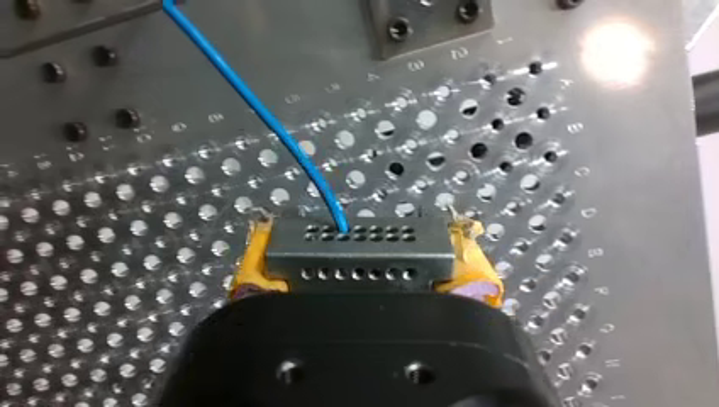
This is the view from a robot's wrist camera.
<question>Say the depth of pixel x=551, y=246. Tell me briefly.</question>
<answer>Looking through the camera, pixel x=551, y=246 is about 0.266 metres away.</answer>
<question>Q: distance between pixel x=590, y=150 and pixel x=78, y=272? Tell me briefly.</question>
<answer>The distance of pixel x=590, y=150 from pixel x=78, y=272 is about 0.296 metres.</answer>
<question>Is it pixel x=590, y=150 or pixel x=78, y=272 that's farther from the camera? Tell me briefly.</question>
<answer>Between pixel x=590, y=150 and pixel x=78, y=272, the greater distance from the camera belongs to pixel x=78, y=272.</answer>
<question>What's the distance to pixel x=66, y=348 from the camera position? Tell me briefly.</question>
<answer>The estimated depth of pixel x=66, y=348 from the camera is 0.324 metres.</answer>
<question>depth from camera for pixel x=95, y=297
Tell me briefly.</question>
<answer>Measured from the camera, pixel x=95, y=297 is 0.312 metres away.</answer>
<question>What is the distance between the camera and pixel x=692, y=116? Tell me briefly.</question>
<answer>The depth of pixel x=692, y=116 is 0.242 metres.</answer>
